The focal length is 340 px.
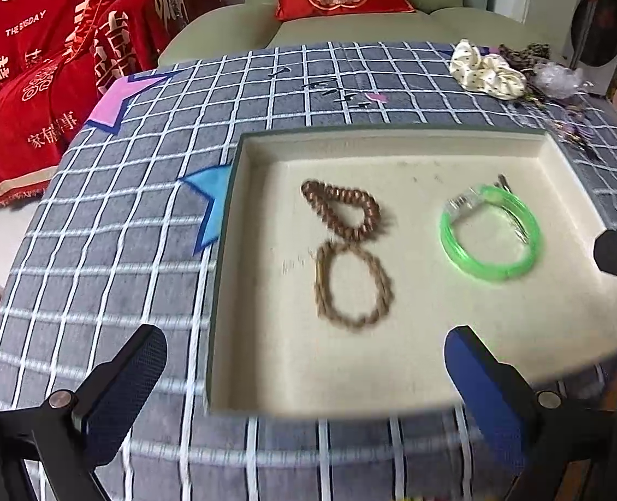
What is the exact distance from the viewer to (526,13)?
78.0 cm

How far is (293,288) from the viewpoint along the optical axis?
0.213 meters

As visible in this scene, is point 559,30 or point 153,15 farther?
point 559,30

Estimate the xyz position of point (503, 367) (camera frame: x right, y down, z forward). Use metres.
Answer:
(0.055, 0.034, 0.080)

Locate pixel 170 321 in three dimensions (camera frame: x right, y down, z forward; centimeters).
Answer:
(-9.1, 4.8, 20.7)

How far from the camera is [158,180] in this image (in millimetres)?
283

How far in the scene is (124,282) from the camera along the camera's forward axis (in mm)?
225

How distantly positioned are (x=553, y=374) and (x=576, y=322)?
4.7 centimetres

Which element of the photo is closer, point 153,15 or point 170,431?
point 170,431

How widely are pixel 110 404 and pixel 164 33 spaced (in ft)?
3.088

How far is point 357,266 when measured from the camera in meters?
0.218

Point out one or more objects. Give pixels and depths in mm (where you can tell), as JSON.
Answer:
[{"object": "white dotted scrunchie", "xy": [487, 71], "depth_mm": 315}, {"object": "cream tray", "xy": [411, 371], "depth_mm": 179}, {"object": "lighter brown bead bracelet", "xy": [354, 287]}, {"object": "red-covered sofa", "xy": [29, 49]}, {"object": "dark brown bead bracelet", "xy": [343, 208]}]

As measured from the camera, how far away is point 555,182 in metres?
0.249

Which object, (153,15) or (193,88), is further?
(153,15)

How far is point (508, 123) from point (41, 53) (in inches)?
68.79

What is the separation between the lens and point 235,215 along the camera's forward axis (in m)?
0.226

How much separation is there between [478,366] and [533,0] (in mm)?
1332

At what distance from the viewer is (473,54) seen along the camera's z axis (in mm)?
329
